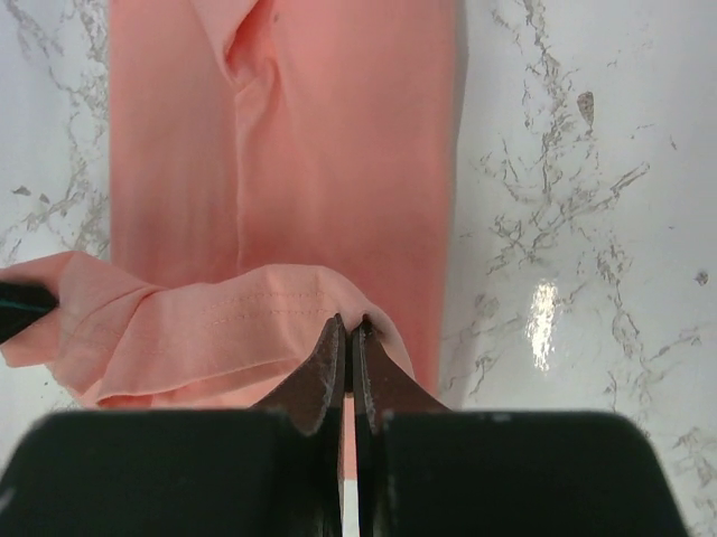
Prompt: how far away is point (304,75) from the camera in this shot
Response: about 23.2 centimetres

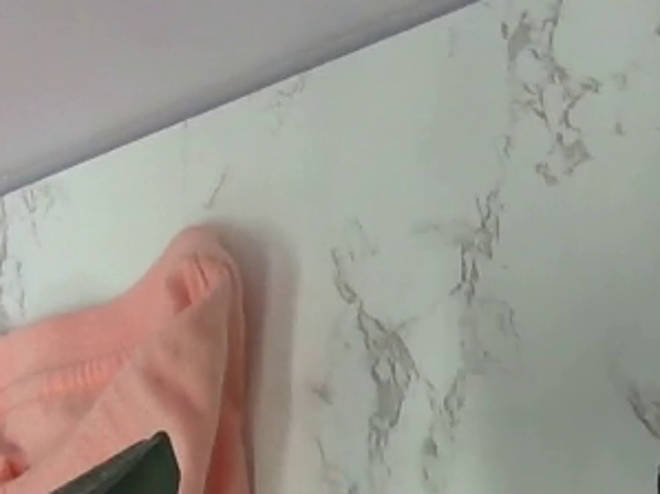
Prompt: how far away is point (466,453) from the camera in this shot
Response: about 18.3 centimetres

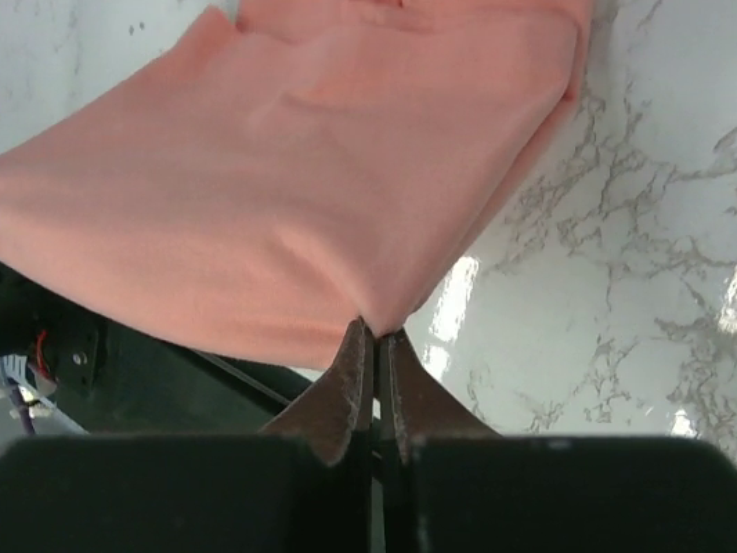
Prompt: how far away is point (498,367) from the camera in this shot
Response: about 27.6 centimetres

